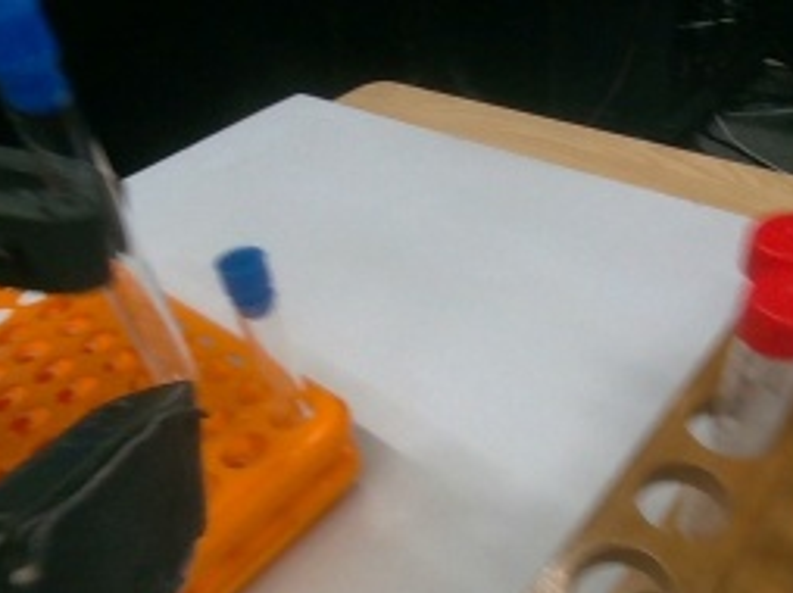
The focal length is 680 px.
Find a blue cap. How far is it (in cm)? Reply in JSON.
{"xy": [241, 263], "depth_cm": 21.4}
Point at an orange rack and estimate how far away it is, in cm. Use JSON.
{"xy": [7, 360], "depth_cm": 30.5}
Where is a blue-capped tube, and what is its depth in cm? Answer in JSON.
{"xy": [17, 35], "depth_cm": 14.2}
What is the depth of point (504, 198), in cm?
45.0
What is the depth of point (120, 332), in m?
0.311
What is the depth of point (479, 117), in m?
0.595
